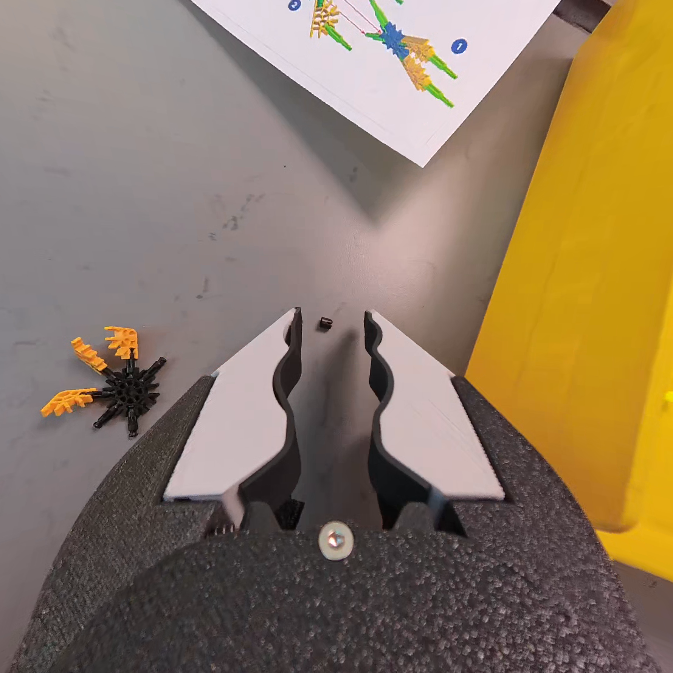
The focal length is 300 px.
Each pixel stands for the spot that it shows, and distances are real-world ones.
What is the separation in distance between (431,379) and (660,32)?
164mm

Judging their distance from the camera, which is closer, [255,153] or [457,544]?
[457,544]

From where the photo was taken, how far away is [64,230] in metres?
0.150

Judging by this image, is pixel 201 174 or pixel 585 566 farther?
pixel 201 174

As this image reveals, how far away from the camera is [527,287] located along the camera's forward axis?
0.458ft

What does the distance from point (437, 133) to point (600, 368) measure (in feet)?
0.399

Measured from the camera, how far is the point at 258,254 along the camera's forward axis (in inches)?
6.40

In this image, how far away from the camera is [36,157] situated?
0.153m

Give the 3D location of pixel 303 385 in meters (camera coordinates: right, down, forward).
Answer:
(-0.017, 0.026, 0.157)

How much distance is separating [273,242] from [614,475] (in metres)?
0.158

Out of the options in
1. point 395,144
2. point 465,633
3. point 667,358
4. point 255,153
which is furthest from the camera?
point 255,153

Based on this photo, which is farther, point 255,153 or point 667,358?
point 255,153

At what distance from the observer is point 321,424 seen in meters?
0.155

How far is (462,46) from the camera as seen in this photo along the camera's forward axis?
0.476 ft

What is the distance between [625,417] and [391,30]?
0.629ft

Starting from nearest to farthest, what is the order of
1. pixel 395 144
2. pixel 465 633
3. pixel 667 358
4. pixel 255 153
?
pixel 465 633 < pixel 667 358 < pixel 395 144 < pixel 255 153

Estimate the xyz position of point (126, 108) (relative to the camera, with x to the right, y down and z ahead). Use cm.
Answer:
(-10.9, -11.8, 16.2)

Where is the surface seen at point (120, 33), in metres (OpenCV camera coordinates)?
(-0.114, -0.160, 0.167)

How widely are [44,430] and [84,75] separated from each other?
7.03 inches

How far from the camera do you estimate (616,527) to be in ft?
0.206

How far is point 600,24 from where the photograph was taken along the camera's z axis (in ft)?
0.609

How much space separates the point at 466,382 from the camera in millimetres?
92

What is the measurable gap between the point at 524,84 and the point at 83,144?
0.260 meters
